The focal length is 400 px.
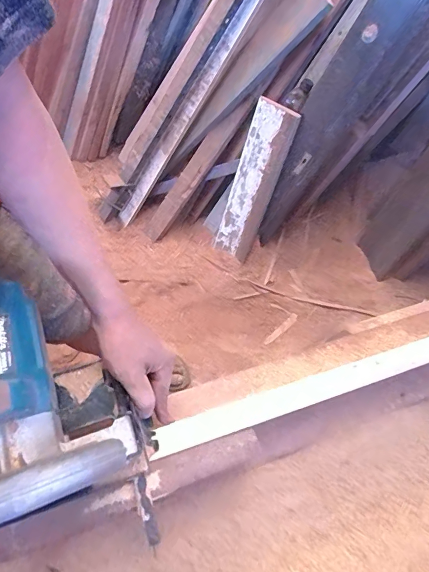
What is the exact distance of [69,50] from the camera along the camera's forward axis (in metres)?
1.408

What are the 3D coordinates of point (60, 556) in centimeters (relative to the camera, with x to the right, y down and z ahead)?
(-20.4, 34.9, 56.0)

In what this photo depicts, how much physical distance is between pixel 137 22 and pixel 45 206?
1.266 meters

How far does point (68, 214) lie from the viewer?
1.206 ft

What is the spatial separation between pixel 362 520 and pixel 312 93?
39.37 inches

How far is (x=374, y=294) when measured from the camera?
147.0 centimetres

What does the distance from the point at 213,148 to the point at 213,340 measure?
2.210 feet

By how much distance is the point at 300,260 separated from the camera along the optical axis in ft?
5.176

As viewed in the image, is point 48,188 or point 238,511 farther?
point 238,511

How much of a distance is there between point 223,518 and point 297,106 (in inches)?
40.19

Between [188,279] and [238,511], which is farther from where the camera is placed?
[188,279]

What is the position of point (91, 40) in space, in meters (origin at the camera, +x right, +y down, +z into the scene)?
(-0.448, -0.896, 1.323)

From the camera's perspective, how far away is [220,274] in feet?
4.937

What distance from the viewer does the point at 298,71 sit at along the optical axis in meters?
1.157

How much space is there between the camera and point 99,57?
134.6cm

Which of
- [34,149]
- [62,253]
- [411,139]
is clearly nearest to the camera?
[34,149]

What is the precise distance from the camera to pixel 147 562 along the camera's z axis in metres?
0.575

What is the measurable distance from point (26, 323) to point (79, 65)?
1.367 m

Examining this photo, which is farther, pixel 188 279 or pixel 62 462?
pixel 188 279

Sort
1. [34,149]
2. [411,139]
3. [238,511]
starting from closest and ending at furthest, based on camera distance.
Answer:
[34,149]
[238,511]
[411,139]

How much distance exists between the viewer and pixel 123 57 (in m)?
1.380

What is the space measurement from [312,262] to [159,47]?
99.8cm

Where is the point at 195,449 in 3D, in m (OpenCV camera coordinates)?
(-0.024, 0.184, 0.486)
